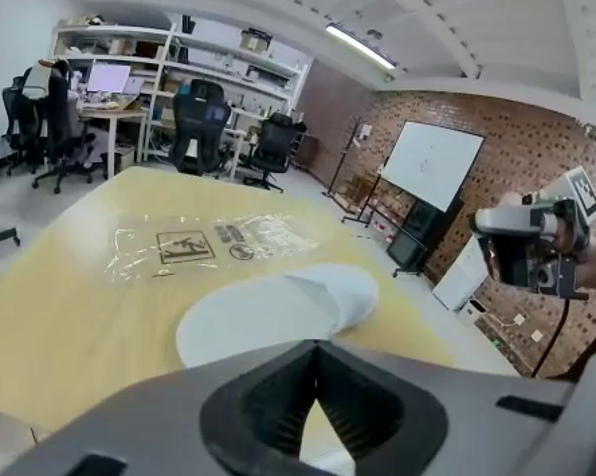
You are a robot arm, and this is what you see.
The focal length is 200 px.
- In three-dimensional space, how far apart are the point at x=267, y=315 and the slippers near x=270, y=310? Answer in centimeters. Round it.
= 1
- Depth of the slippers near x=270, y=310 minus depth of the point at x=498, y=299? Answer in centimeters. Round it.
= -123
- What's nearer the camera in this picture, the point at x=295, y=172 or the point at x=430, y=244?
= point at x=430, y=244
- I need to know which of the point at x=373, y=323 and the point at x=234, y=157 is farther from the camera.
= point at x=234, y=157
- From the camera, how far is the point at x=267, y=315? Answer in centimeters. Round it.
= 22
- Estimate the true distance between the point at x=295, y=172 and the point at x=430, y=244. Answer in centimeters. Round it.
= 382
